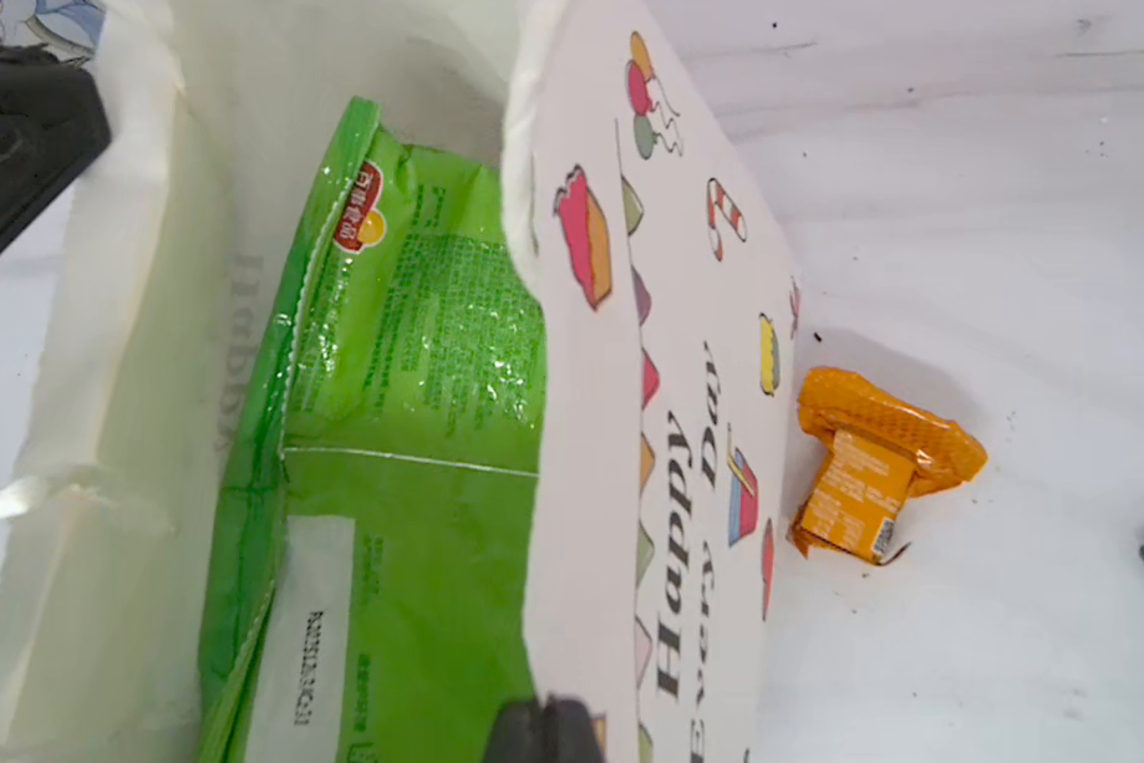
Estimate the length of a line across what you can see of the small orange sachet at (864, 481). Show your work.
Real size ≈ 6.0 cm
Edge pixels: (831, 548), (903, 404)
Apparent size = sqrt((903 - 831)^2 + (548 - 404)^2) = 161 px
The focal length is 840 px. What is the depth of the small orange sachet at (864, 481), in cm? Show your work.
Distance = focal length * real size / apparent size = 840 * 6.0 / 161 = 31.3 cm
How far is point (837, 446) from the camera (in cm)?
33.7
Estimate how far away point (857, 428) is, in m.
0.336
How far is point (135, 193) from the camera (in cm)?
14.5
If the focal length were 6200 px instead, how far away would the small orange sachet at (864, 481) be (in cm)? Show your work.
Distance = focal length * real size / apparent size = 6200 * 6.0 / 161 = 231.1 cm
